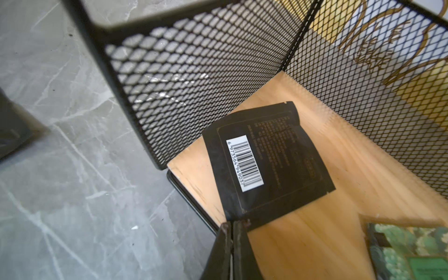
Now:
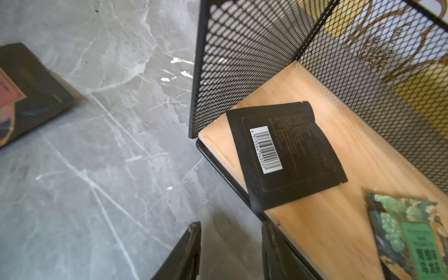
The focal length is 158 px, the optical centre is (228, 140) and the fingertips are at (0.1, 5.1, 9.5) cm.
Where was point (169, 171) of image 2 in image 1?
[135, 208]
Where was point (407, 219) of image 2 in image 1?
[417, 254]
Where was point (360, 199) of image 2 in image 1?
[357, 228]
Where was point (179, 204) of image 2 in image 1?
[144, 247]
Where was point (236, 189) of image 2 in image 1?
[210, 225]
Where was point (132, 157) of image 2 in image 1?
[94, 193]
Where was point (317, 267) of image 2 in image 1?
out of view
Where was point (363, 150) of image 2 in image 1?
[362, 168]
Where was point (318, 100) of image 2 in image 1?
[308, 113]
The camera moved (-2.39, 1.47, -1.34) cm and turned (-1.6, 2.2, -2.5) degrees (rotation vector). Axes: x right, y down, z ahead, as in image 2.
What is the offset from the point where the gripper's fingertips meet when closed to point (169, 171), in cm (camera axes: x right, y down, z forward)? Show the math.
Match in image 1: (135, 208)
Lens distortion: small
With the camera's turn undone = (135, 208) rotated by (1.6, -2.2, 2.5) degrees = (125, 200)
Disparity in x = 125 - 169 = -44 px
Pixels from centre = 125 - 228 = -103 px
Depth = (focal length * move right - pixels from centre * move ahead) / disparity = (158 * (-2.39) - (-103) * (-1.34)) / (-44) = (-377.62 - 138.02) / (-44) = -515.64 / (-44) = 11.7 cm
Right of the camera = (x - centre x) * depth / focal length = (169 - 228) * 11.7 / 158 = -4.4 cm
Down from the camera = (y - centre y) * depth / focal length = (171 - 140) * 11.7 / 158 = 2.3 cm
From the fingertips = (right, down, depth) - fingertips = (-4.4, 2.3, 11.7) - (0.1, 5.1, 9.5) = (-4.5, -2.8, 2.2) cm
Between the fingers? no
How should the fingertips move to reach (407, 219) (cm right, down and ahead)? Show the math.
Match in image 1: (417, 254)
Lens distortion: small
With the camera's turn undone = (417, 254) rotated by (1.6, -2.2, 2.5) degrees = (395, 250)
Disparity in y = 250 - 219 = 31 px
Pixels from centre = 250 - 140 = 110 px
Depth = (focal length * move down - pixels from centre * move ahead) / disparity = (158 * 1.47 - 110 * (-1.34)) / 31 = (232.26 - (-147.4)) / 31 = 379.66 / 31 = 12.2 cm
Right of the camera: about 13.9 cm
Down from the camera: about 5.7 cm
From the fingertips = (right, down, depth) - fingertips = (13.9, 5.7, 12.2) - (0.1, 5.1, 9.5) = (13.8, 0.6, 2.7) cm
Between the fingers? no
